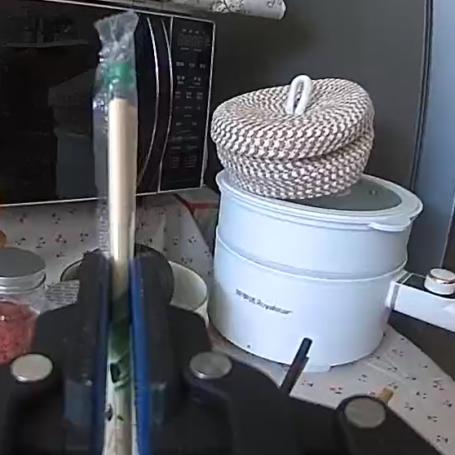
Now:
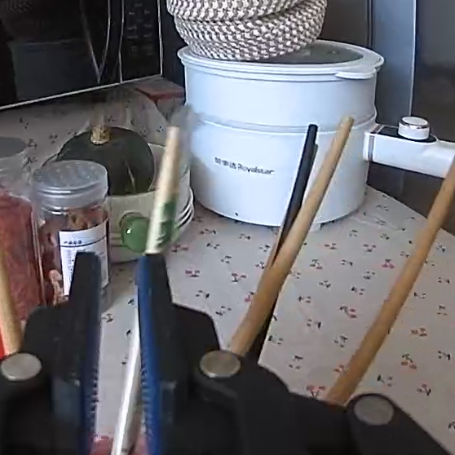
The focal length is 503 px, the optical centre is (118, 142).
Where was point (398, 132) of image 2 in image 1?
[424, 284]
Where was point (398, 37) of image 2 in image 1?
[443, 169]
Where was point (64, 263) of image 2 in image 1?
hidden
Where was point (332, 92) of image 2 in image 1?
[363, 242]
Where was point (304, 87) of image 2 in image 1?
[335, 234]
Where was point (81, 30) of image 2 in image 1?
hidden
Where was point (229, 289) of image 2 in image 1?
hidden
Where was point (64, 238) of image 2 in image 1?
hidden
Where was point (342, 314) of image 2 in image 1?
out of view
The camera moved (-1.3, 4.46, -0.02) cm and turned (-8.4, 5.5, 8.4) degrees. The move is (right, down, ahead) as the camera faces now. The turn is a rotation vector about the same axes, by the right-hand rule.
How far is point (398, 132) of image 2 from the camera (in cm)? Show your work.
Match in image 1: (424, 284)
Lens distortion: too large to triangulate
Depth by eye ≈ 46.0 cm
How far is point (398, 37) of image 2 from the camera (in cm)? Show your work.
Match in image 1: (443, 169)
Lens distortion: too large to triangulate
Depth by eye ≈ 58.9 cm
